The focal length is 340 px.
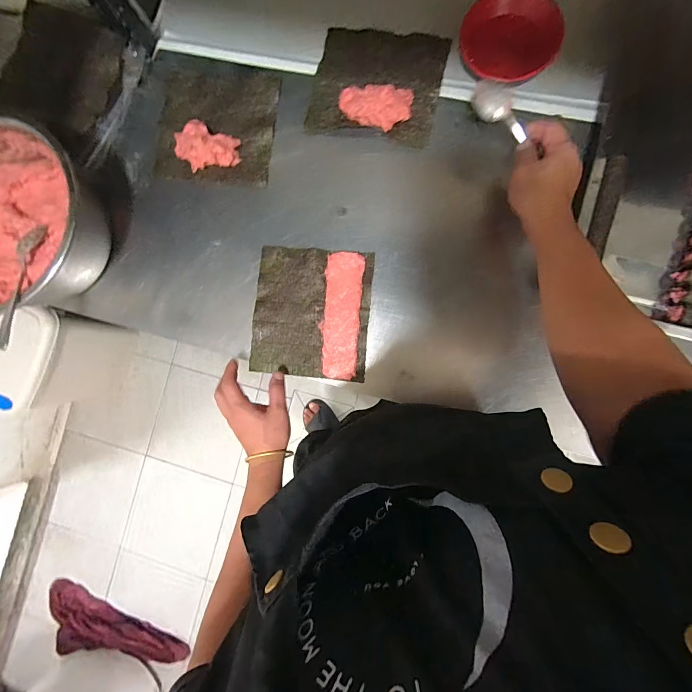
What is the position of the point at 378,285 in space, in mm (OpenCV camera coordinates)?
(51, -95, 535)

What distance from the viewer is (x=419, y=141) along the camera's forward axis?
1.740ft

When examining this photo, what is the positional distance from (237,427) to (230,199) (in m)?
0.368

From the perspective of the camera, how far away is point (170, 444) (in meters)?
1.423

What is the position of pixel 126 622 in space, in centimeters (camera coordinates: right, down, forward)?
(-86.0, 108.5, 133.6)

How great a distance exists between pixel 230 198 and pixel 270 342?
9.74 inches

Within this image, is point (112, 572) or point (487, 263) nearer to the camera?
point (487, 263)

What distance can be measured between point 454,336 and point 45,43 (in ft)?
2.604

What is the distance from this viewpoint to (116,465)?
1.405 meters

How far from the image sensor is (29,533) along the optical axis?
1377 mm

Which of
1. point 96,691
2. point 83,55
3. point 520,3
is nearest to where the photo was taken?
point 520,3

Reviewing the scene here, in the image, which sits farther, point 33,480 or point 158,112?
point 33,480

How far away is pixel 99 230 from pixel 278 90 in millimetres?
372

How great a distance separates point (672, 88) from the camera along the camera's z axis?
0.480 m

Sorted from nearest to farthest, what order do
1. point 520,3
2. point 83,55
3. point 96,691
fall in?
point 520,3
point 83,55
point 96,691

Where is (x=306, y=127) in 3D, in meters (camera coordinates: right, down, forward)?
(-0.064, -0.356, 0.555)

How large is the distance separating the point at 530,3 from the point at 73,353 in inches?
64.31

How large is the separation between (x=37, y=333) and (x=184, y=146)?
33.86 inches

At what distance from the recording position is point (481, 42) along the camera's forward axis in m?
0.493

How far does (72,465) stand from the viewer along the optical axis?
141.1cm

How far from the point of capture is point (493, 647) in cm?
14.7

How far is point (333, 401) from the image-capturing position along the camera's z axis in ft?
4.455
